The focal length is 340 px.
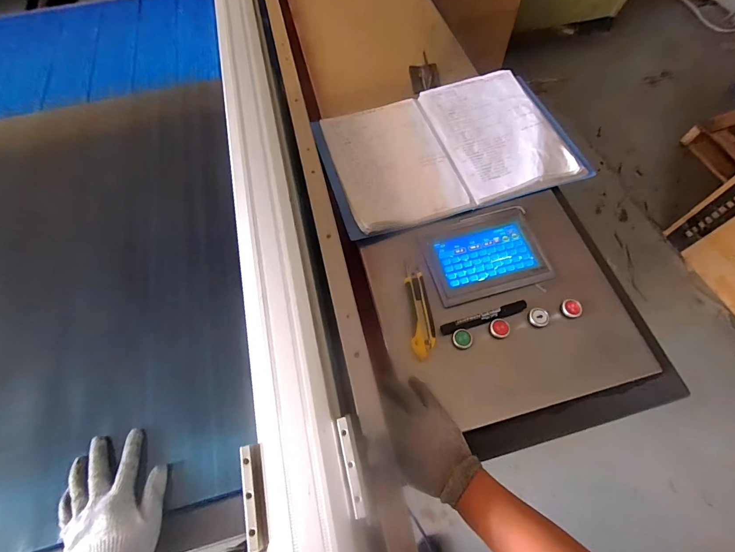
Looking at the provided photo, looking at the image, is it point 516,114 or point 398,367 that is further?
point 516,114

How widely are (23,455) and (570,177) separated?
3.104 feet

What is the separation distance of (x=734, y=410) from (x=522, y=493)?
2.451 feet

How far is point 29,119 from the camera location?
0.794m

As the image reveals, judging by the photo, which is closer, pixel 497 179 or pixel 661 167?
pixel 497 179

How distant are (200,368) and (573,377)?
21.99 inches

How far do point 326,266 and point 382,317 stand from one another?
13.5cm

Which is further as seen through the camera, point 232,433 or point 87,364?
point 87,364

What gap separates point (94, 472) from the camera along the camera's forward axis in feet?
1.436

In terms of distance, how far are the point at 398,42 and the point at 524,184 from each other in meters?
0.547

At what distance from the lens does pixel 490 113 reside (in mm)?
699

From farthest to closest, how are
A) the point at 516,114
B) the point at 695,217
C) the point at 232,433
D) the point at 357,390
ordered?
the point at 695,217
the point at 516,114
the point at 232,433
the point at 357,390

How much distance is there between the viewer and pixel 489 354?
52.0 cm

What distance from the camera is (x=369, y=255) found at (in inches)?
22.93

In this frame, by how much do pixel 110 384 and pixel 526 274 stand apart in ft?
2.171

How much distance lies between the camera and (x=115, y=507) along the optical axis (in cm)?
41.2

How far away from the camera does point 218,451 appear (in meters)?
0.465

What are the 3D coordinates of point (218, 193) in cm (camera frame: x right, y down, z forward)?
(-28.2, -15.7, 66.3)

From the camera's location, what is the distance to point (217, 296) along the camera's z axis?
1.862 feet

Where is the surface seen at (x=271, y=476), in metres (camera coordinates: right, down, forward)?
(-0.092, 0.195, 0.338)

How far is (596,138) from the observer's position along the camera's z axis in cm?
169.1

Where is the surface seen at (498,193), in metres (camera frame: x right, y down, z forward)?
(0.238, -0.149, 0.613)

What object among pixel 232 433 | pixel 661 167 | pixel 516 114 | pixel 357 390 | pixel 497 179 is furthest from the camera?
pixel 661 167
